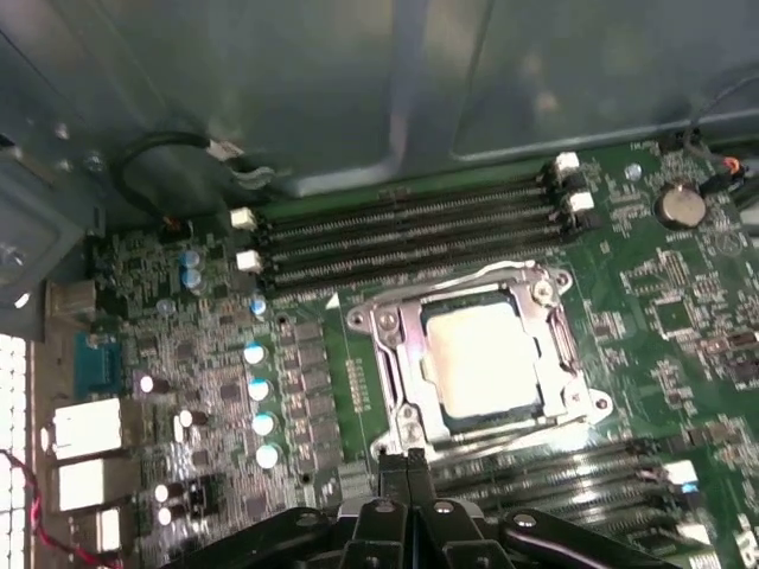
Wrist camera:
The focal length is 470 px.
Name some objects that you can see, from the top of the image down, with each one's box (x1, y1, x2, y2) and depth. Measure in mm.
- black cable: [109, 132, 210, 225], 164 mm
- green computer motherboard: [90, 141, 759, 568], 204 mm
- black memory slot: [269, 174, 544, 241], 220 mm
- round capacitor: [655, 181, 707, 230], 218 mm
- black memory slot: [260, 196, 554, 260], 215 mm
- black memory slot: [274, 209, 550, 271], 217 mm
- round capacitor: [179, 249, 202, 269], 204 mm
- round capacitor: [181, 269, 205, 294], 201 mm
- round capacitor: [249, 295, 267, 317], 198 mm
- round capacitor: [155, 299, 177, 317], 205 mm
- round capacitor: [243, 341, 266, 365], 193 mm
- round capacitor: [139, 375, 171, 395], 185 mm
- round capacitor: [248, 378, 272, 402], 189 mm
- round capacitor: [179, 409, 209, 428], 182 mm
- round capacitor: [253, 413, 276, 436], 185 mm
- black memory slot: [434, 440, 659, 493], 188 mm
- round capacitor: [256, 445, 280, 469], 182 mm
- red cable: [0, 449, 122, 569], 152 mm
- round capacitor: [154, 482, 184, 503], 175 mm
- round capacitor: [157, 504, 187, 526], 172 mm

